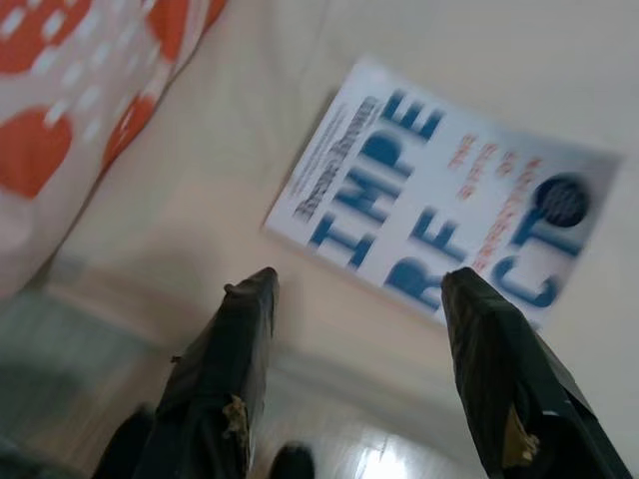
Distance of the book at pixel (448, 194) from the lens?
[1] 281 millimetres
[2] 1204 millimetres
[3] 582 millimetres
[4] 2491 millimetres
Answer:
1
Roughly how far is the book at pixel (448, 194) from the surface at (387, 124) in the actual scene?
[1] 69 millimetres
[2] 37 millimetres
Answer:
1
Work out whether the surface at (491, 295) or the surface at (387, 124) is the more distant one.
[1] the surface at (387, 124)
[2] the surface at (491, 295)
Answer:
1
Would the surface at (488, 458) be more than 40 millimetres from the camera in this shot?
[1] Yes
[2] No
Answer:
1
